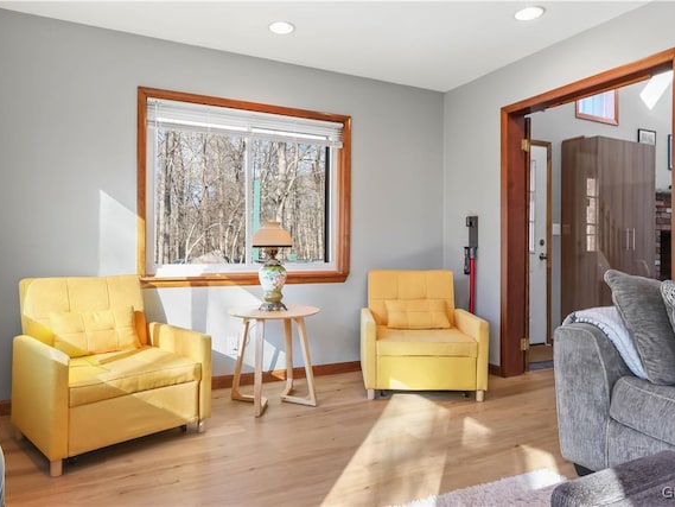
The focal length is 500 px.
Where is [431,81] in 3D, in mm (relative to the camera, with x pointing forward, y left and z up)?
(4220, -777, 1431)

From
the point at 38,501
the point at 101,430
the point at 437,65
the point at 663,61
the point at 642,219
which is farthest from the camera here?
the point at 642,219

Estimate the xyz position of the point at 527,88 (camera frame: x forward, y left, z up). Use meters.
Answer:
(3.71, -1.38, 1.20)

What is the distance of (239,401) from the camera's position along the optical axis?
3.25 m

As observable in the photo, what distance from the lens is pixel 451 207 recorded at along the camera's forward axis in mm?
4448

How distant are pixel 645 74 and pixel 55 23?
3544 mm

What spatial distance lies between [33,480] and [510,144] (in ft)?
12.0

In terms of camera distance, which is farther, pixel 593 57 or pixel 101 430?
pixel 593 57

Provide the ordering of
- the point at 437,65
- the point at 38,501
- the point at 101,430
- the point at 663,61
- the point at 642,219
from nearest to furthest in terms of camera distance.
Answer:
1. the point at 38,501
2. the point at 101,430
3. the point at 663,61
4. the point at 437,65
5. the point at 642,219

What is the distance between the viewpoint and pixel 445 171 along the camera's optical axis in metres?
4.52

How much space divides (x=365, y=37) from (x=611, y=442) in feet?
8.82

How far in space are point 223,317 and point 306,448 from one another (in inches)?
53.2

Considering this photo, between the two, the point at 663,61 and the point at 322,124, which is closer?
the point at 663,61

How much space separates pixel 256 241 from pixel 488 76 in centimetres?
234

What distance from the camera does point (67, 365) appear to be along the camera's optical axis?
2.17 metres

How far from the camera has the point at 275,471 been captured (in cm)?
226

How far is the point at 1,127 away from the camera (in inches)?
115

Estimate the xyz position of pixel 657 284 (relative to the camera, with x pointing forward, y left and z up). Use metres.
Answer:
(2.17, -1.35, -0.13)

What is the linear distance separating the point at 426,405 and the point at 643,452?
149 cm

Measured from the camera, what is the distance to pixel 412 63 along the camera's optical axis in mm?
3806

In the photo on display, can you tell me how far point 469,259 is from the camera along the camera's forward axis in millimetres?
4200

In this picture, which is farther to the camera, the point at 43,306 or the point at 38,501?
the point at 43,306

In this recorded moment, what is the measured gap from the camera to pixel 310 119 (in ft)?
12.9
